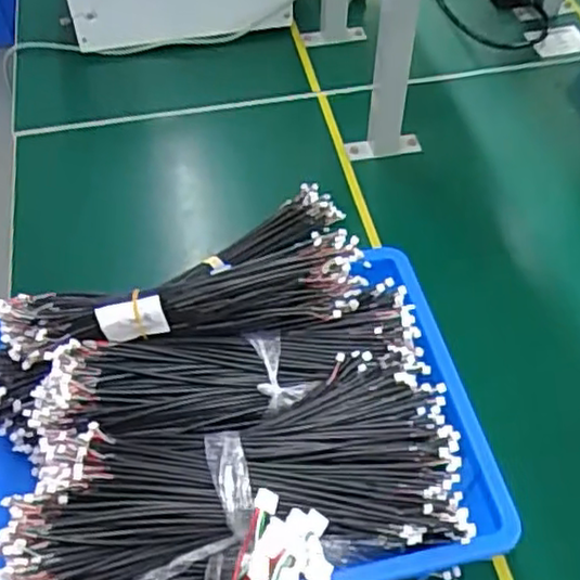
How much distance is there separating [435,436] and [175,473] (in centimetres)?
19.0

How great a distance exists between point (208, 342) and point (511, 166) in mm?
467

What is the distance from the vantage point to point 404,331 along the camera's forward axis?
58.8cm

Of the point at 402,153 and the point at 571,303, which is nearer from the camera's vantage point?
the point at 571,303

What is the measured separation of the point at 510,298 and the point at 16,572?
0.587m

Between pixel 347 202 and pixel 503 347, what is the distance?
0.841 ft

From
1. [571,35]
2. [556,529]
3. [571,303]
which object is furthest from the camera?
[571,35]

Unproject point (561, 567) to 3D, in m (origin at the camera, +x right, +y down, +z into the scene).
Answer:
(0.255, 0.261, 0.682)

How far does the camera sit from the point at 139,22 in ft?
3.154

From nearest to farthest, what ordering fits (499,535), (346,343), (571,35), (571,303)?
1. (499,535)
2. (346,343)
3. (571,303)
4. (571,35)

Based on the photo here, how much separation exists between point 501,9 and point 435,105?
23.3 centimetres

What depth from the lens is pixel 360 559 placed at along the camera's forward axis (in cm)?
52.2

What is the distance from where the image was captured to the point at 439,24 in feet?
3.394

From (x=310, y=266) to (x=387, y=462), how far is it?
0.562 ft

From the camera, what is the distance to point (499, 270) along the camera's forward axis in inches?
32.78

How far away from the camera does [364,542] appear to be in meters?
0.520

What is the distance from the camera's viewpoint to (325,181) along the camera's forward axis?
89.9 cm

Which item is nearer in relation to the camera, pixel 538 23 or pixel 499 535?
pixel 499 535

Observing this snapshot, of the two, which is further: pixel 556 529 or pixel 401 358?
pixel 556 529

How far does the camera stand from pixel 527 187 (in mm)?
853

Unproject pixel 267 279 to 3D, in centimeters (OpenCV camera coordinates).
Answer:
(-1.9, -0.9, 59.6)

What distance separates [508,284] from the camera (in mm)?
829

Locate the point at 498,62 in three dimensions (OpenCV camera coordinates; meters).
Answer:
(0.274, -0.301, 0.946)
